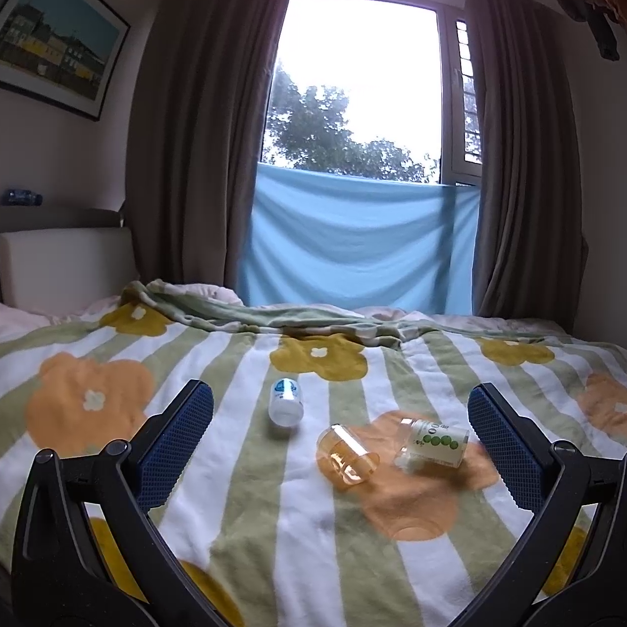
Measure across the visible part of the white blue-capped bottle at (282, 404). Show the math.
Physical span: about 5.6 cm
Edge pixels: (268, 404), (302, 404)
Apparent span = 302 - 268 = 34 px
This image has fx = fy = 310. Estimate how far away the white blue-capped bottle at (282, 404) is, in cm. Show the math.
Distance = focal length * physical span / apparent span = 310 * 5.6 / 34 = 51.1 cm
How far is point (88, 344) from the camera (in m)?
0.497
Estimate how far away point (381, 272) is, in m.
1.358
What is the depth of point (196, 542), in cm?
22.0
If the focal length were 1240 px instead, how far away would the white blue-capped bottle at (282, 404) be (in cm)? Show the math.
Distance = focal length * physical span / apparent span = 1240 * 5.6 / 34 = 204.2 cm
